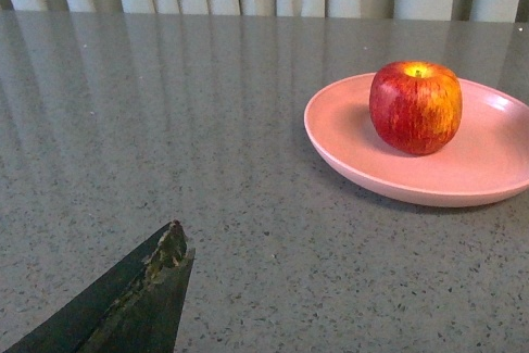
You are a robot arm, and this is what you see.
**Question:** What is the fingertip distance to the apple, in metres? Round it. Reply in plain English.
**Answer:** Distance from the fingertips to the apple: 0.22 meters.

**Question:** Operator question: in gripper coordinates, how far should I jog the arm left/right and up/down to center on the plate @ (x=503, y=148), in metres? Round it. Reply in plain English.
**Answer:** Aligning the claw with the plate @ (x=503, y=148) in the gripper frame takes 0.14 meters to the right and 0.11 meters down.

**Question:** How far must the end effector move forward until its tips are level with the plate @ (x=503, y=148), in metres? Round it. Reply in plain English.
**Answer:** The remaining forward travel before the fingers are even with the plate @ (x=503, y=148) is 0.22 meters.

